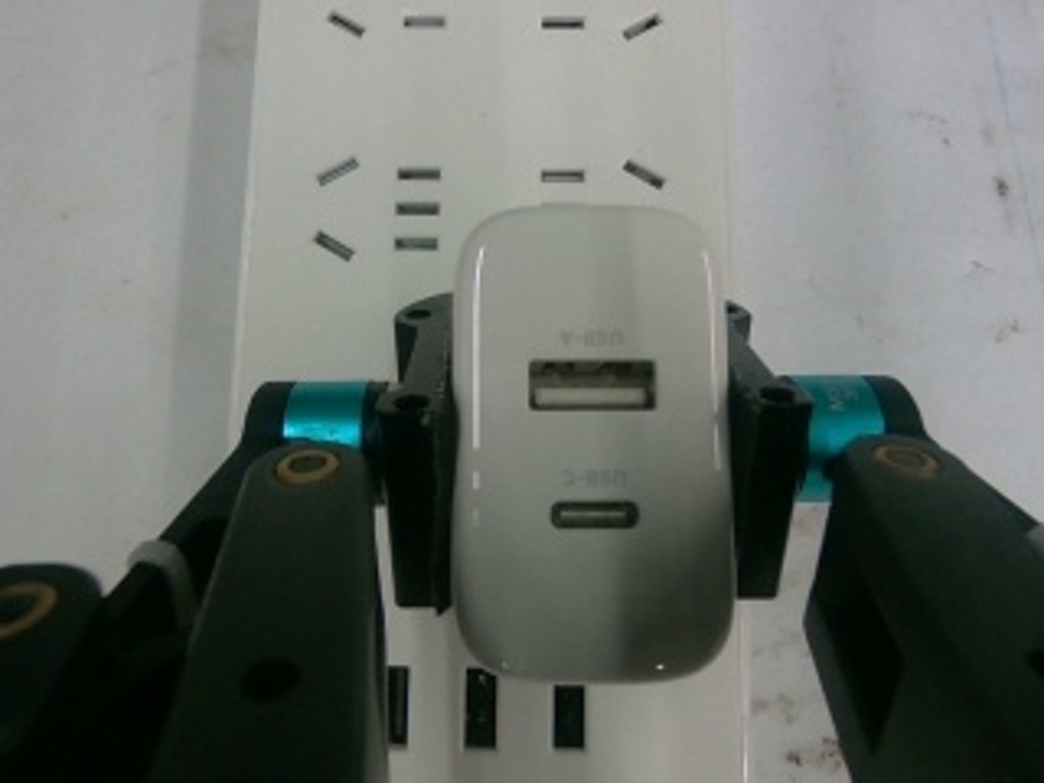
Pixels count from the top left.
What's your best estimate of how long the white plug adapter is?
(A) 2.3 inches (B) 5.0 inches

A

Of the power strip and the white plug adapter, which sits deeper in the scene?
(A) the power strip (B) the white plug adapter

A

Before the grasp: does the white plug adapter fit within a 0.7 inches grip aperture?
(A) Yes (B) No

B

